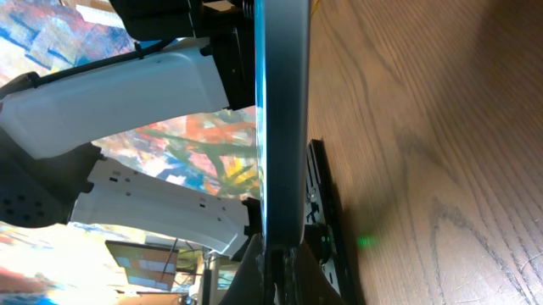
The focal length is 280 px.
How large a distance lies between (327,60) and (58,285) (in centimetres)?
344.0

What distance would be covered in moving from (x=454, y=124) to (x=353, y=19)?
0.307 meters

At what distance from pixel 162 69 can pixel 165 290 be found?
258.4 centimetres

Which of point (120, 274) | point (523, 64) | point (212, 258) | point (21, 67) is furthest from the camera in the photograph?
point (120, 274)

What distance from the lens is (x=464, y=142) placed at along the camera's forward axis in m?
0.261

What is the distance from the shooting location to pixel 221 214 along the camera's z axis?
354 mm

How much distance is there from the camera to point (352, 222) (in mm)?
412

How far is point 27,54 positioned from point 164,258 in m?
1.146

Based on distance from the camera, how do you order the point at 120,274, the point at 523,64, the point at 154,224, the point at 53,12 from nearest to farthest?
the point at 523,64 < the point at 154,224 < the point at 53,12 < the point at 120,274

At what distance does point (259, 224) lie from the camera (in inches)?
14.79

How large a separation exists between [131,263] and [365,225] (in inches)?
65.62

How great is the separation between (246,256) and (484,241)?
0.821 feet

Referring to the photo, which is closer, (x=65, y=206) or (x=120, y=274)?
(x=65, y=206)

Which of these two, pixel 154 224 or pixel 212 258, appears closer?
pixel 154 224

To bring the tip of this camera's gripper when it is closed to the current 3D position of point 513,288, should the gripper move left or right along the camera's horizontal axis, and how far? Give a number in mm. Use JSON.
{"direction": "right", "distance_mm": 186}

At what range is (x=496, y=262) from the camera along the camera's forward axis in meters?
0.220

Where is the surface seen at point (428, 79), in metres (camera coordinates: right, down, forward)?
(0.183, -0.083, 0.313)

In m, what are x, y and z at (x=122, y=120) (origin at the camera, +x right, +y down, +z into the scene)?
(-0.129, -0.027, 0.242)

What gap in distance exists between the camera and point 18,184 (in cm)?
24.2

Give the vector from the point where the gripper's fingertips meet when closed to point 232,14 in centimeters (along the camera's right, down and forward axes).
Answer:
(-2.9, -14.4, 12.4)

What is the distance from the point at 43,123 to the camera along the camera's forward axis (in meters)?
0.228

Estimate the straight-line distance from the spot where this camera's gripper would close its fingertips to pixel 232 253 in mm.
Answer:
285

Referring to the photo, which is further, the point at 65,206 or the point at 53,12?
the point at 53,12

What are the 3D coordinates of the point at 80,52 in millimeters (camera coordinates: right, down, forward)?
(-534, -281, 771)

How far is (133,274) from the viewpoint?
1.880 m

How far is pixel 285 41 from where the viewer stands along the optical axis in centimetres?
4.8

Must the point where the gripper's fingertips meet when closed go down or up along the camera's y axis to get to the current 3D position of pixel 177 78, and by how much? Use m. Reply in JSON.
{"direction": "up", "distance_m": 0.094}
